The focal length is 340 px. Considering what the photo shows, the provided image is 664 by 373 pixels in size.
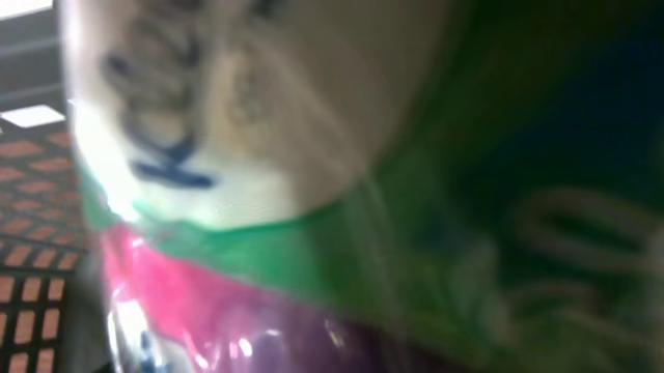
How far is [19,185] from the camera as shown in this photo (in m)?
0.224

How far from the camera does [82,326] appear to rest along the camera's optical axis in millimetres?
339

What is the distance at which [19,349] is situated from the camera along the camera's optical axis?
293 mm

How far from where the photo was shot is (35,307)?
309 mm

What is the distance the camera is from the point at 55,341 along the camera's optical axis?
319mm

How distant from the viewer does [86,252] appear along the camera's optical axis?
35.1 cm

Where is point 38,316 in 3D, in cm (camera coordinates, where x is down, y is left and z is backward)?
(12.3, 27.0, -31.1)

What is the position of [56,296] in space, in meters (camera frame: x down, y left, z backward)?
(0.110, 0.267, -0.327)

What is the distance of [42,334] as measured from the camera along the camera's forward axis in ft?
1.019

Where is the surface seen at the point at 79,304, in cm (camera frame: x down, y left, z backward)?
(12.3, 25.6, -34.2)

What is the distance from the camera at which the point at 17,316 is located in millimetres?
294

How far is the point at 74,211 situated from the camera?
27.3 centimetres

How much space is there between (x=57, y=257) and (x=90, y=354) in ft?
0.342
